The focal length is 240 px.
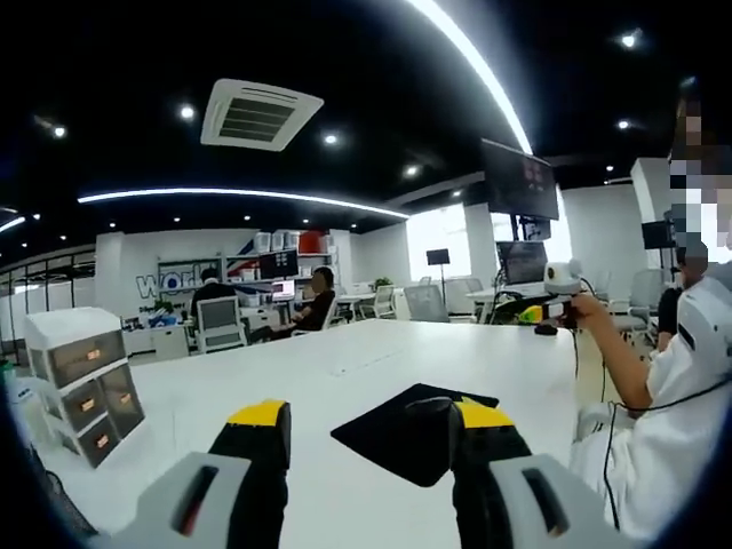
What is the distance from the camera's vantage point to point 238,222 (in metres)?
4.632

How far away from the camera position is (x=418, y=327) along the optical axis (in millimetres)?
1156

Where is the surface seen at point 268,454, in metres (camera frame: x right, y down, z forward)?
(-0.037, 0.060, 0.067)

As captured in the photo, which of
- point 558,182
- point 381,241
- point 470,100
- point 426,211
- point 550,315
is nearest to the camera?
point 550,315

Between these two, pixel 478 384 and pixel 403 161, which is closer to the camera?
pixel 478 384

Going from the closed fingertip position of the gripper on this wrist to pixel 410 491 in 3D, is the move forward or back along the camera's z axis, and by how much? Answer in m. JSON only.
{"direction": "forward", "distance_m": 0.084}

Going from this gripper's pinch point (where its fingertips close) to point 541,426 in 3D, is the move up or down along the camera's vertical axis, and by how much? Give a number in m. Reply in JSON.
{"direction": "down", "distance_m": 0.165}

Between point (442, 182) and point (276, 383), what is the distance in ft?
14.875

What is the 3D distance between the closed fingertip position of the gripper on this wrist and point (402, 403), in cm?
37.1

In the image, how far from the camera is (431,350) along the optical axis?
764 mm

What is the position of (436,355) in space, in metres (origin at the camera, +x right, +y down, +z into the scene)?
(0.206, 0.204, 0.713)

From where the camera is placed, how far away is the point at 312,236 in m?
5.806

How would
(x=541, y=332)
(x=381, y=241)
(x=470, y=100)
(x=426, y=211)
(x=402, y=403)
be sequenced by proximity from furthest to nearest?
1. (x=381, y=241)
2. (x=426, y=211)
3. (x=470, y=100)
4. (x=541, y=332)
5. (x=402, y=403)

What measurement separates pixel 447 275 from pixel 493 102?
4022mm

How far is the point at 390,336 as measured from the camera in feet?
3.370

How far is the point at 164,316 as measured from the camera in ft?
6.471

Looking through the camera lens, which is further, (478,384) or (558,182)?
(558,182)

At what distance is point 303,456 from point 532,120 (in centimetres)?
341.2

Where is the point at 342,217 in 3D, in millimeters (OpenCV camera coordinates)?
(-690, -1781, 5780)

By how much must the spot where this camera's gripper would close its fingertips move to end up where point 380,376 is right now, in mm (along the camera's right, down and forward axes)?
(28, 174, 468)

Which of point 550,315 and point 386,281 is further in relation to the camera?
point 386,281

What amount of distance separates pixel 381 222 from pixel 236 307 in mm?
4828

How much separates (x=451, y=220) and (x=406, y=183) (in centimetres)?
160.4

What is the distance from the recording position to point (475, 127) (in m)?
2.309

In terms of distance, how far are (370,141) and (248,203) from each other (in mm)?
2848

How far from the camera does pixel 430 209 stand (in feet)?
17.988

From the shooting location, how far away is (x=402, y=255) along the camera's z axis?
604.0cm
